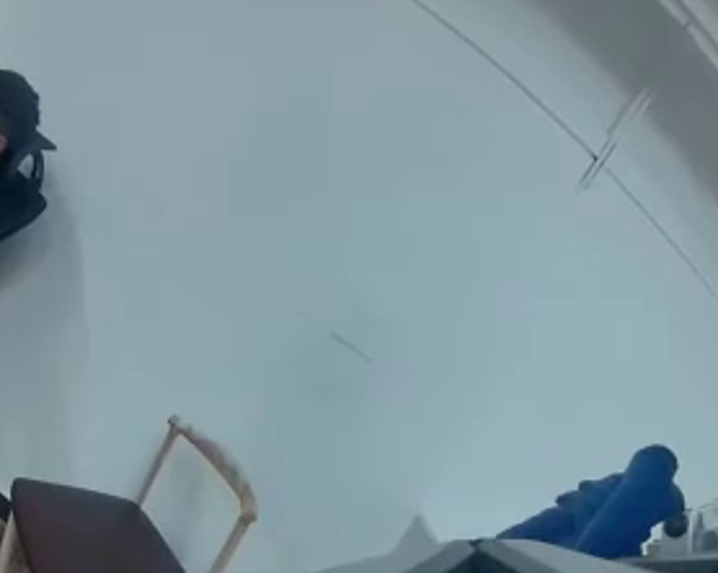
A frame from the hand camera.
[INFO] the spot at column 130, row 362 distance from lens: 105.5 centimetres
[INFO] the spot at column 419, row 429 distance from lens: 110.2 centimetres
[INFO] the spot at column 254, row 556 distance from lens: 99.6 centimetres
[INFO] the spot at column 559, row 445 distance from lens: 113.4 centimetres
[INFO] the spot at column 615, row 385 distance from lens: 119.2 centimetres
